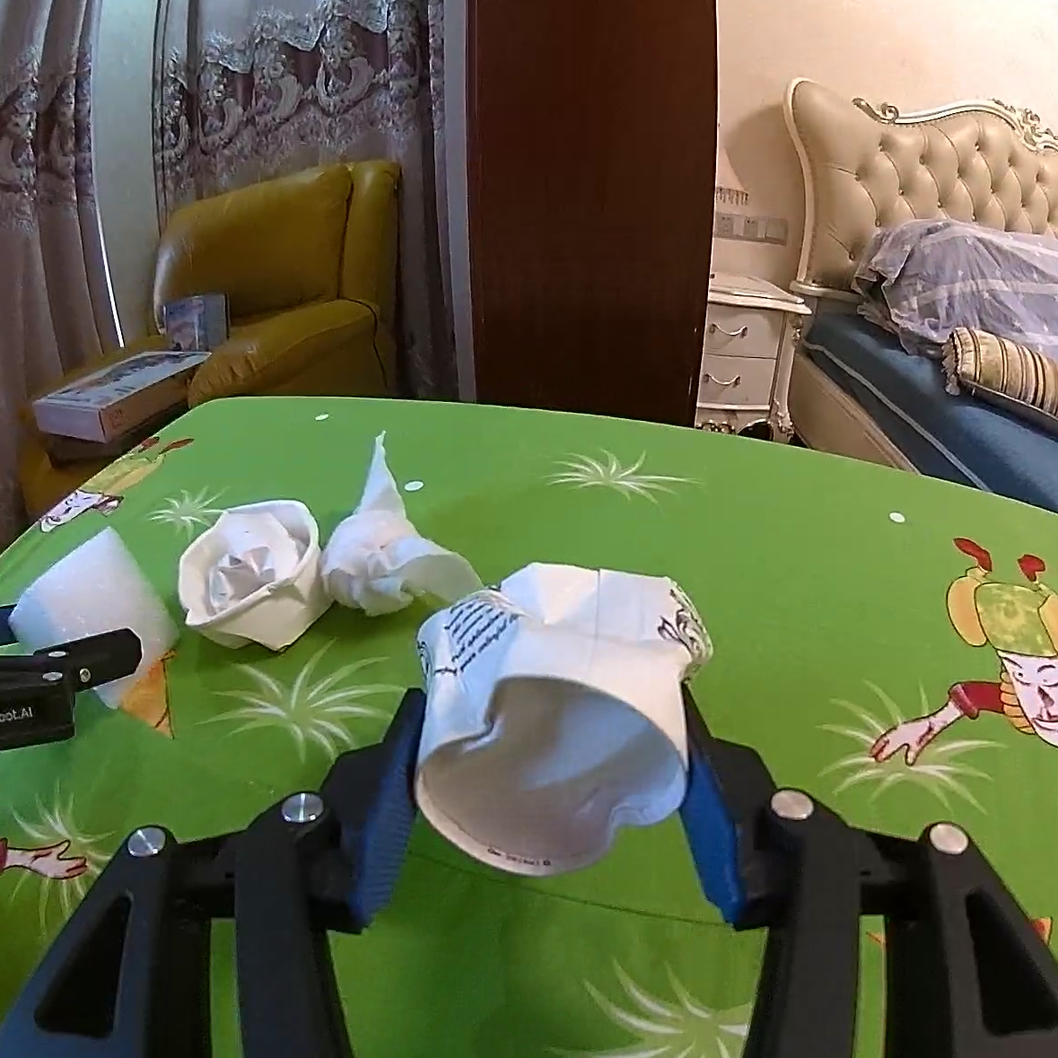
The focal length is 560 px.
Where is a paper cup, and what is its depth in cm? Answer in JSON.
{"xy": [552, 738], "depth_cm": 9.0}
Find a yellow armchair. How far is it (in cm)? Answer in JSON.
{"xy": [298, 252], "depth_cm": 116.2}
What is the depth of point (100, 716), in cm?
16.6
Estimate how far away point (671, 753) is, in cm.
8.8
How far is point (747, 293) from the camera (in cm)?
128.6
